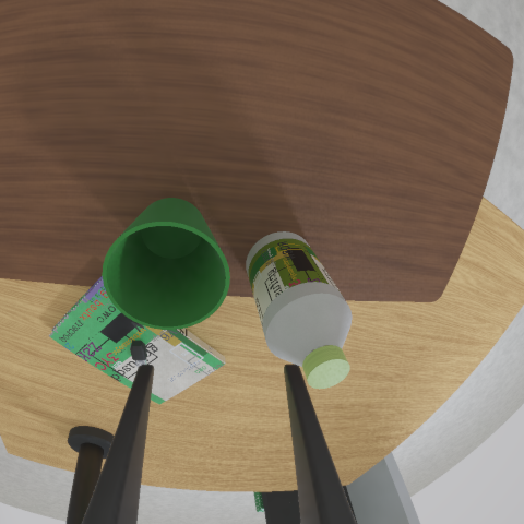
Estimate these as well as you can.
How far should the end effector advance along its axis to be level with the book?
6.5 inches more.
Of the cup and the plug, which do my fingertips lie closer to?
The cup sits closer.
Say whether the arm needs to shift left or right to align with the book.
It's left for the book.
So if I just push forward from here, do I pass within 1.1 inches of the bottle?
No
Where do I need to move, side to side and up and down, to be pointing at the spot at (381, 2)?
Just 5.7 inches to the right and 7.5 inches up.
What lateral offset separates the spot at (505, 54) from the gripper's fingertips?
Just about 13.0 inches to the right.
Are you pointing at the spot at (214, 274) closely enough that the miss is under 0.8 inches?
No
